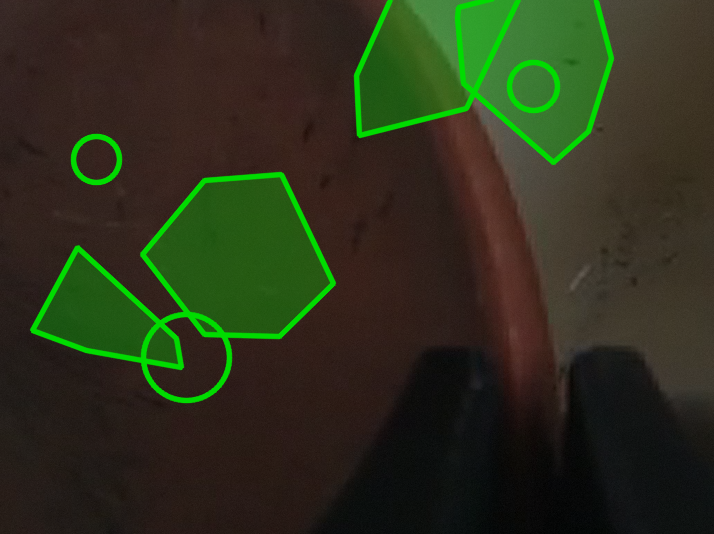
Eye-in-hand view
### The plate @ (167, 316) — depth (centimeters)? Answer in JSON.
{"value_cm": 15.8}

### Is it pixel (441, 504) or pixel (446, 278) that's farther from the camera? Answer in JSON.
{"value": "pixel (446, 278)"}

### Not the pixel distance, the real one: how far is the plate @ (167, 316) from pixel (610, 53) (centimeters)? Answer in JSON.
{"value_cm": 18.2}

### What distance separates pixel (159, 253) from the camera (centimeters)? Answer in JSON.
{"value_cm": 15.8}

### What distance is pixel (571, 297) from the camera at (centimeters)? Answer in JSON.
{"value_cm": 36.1}

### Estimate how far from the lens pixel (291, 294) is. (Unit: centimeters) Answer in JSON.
{"value_cm": 14.1}

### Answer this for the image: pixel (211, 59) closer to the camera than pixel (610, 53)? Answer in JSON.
{"value": true}

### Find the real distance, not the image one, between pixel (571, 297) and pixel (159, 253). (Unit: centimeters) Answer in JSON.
{"value_cm": 21.7}

